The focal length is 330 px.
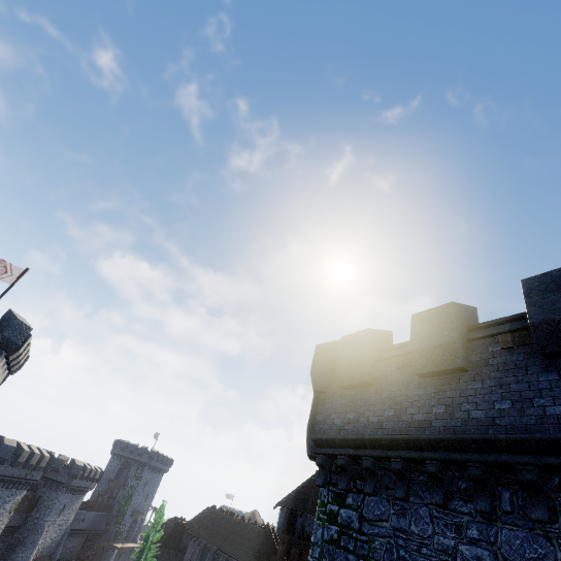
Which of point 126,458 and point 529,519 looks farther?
point 126,458

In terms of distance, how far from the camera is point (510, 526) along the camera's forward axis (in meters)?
6.37

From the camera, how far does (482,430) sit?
7.18 m

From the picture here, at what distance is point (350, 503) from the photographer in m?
9.43

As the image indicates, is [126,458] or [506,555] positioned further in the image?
[126,458]

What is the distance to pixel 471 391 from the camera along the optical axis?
779cm

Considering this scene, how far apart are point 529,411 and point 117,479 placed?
304 feet

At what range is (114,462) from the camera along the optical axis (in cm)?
7945

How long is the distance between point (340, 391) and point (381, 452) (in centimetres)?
262

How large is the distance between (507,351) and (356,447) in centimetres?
496

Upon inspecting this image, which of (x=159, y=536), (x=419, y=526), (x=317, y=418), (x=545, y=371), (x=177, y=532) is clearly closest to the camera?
(x=545, y=371)

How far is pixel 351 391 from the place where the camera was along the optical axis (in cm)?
1100

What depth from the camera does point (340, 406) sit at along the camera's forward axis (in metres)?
11.0

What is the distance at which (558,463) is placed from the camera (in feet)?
19.5

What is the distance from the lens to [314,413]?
38.7 ft

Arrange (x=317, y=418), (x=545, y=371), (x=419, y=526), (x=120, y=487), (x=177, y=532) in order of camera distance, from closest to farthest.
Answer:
(x=545, y=371), (x=419, y=526), (x=317, y=418), (x=177, y=532), (x=120, y=487)

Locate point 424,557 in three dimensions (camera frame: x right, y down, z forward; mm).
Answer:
(3131, 5991, 7294)

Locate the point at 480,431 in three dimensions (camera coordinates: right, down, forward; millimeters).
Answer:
(4346, 3279, 7199)

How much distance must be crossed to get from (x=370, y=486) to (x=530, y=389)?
4.81 m

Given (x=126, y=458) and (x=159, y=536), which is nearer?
(x=159, y=536)

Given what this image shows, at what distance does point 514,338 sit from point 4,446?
4856 cm

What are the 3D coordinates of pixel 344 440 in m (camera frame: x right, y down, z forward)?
(1.97, 4.85, 10.11)

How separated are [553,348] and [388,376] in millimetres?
4384
